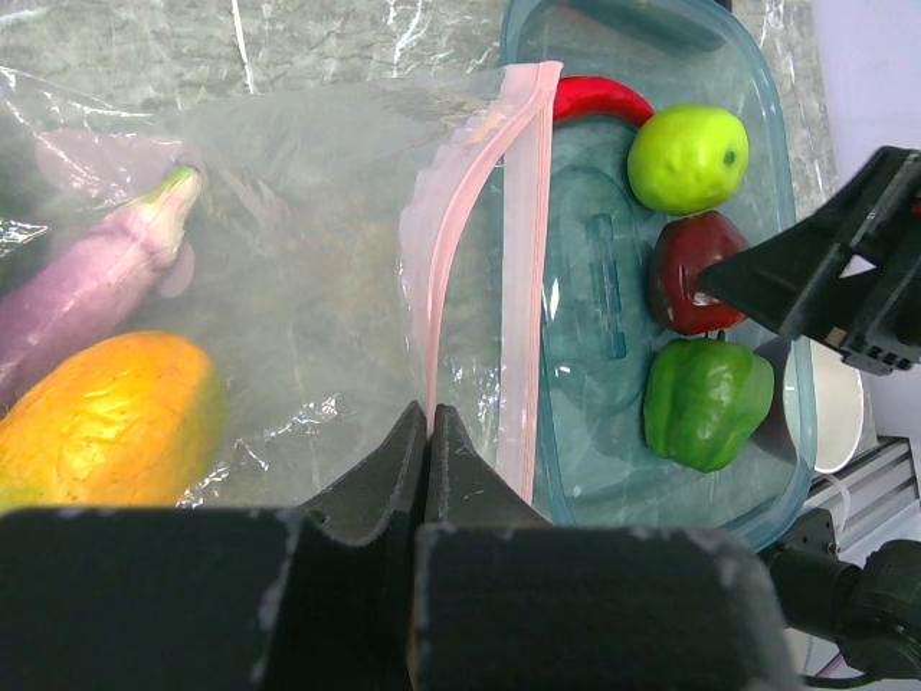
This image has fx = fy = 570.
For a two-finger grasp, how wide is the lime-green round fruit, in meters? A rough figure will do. 0.08 metres
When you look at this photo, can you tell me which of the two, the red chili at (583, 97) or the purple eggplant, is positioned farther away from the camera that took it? The red chili
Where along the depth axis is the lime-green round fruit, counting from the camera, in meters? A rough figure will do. 0.37 metres
